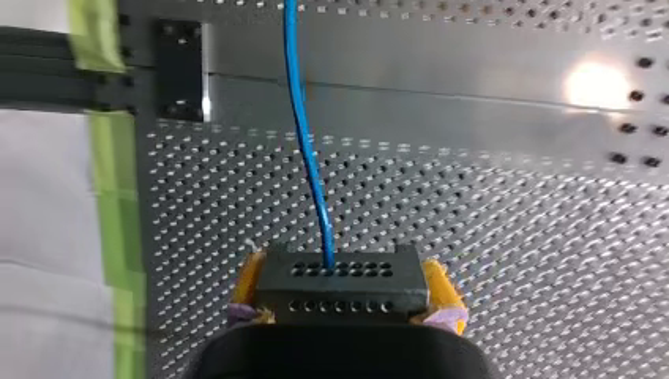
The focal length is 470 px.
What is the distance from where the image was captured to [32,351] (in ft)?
2.13

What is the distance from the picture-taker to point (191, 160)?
518 millimetres

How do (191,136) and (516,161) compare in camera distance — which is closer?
(516,161)

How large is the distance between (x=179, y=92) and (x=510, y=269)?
0.40 m

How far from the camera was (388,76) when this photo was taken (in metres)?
0.47

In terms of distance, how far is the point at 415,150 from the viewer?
0.48 m

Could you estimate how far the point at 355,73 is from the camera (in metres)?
0.47

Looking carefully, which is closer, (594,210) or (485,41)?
(485,41)

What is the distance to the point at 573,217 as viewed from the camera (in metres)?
0.48

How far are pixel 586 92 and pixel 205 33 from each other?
370mm

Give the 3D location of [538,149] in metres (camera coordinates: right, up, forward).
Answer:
(0.199, 0.053, 0.468)

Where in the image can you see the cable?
(305, 119)

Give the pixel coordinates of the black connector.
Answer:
(343, 286)

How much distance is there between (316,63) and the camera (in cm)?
47.0

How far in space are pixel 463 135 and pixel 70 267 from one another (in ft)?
1.60

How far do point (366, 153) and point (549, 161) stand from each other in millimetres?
181

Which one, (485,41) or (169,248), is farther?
(169,248)

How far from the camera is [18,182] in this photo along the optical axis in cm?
55.9

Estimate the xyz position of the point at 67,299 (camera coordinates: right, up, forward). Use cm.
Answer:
(-34.1, -12.2, 60.5)
